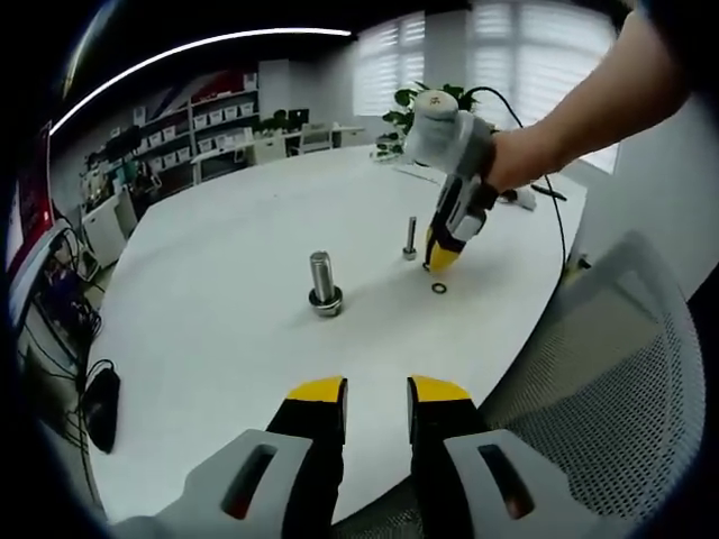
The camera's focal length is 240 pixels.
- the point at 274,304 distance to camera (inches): 10
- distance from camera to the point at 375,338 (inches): 9
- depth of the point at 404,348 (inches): 9
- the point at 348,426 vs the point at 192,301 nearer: point at 348,426
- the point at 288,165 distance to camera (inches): 35
